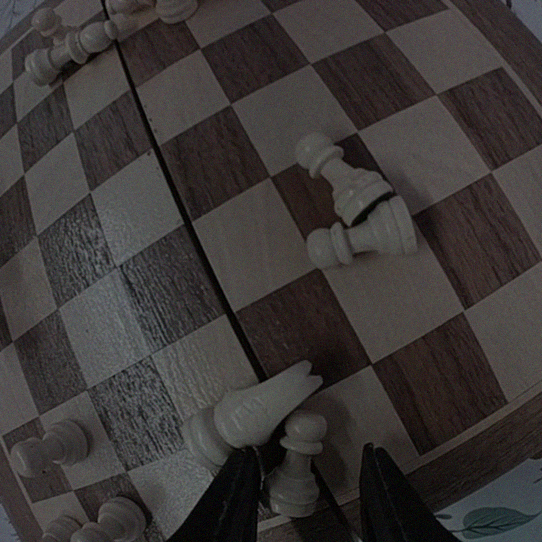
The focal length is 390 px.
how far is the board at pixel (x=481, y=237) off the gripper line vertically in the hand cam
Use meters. Up by 0.052 metres
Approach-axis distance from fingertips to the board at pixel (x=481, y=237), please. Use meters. Approx. 0.034 metres
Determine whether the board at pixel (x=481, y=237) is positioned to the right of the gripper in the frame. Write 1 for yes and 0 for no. 1
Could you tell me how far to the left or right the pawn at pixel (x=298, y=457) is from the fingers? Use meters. Left by 0.002 metres
